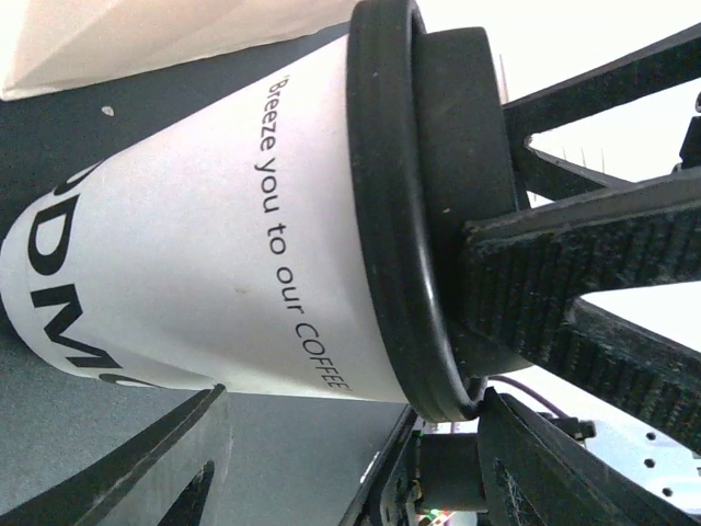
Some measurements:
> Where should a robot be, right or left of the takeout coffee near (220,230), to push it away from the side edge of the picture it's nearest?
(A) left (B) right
A
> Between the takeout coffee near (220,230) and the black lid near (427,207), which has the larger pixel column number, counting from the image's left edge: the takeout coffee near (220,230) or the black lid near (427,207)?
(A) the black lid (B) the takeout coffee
A
